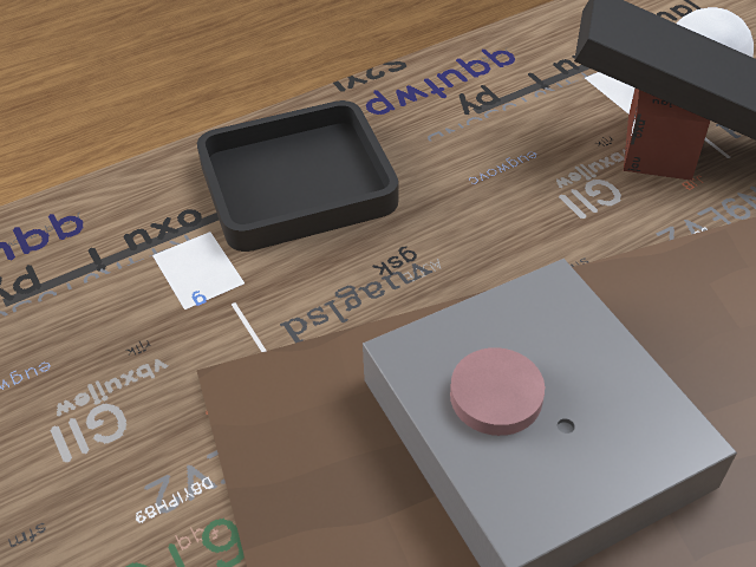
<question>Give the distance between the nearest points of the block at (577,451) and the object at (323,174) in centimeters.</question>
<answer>10</answer>
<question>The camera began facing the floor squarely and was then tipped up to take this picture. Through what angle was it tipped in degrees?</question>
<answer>41</answer>
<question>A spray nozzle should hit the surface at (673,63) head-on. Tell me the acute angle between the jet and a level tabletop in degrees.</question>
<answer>71</answer>
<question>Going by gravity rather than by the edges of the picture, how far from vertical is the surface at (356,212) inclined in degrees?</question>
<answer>0</answer>
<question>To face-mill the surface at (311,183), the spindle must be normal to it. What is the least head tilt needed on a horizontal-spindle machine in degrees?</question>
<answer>90</answer>
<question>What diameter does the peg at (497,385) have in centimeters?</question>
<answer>4</answer>
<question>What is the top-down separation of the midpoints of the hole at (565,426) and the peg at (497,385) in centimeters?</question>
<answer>3</answer>
